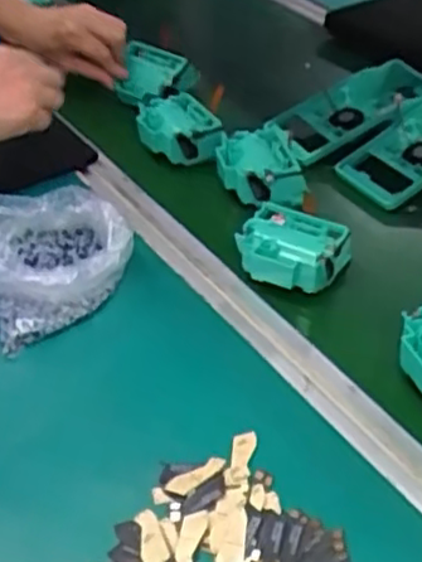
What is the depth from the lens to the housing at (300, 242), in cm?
60.7
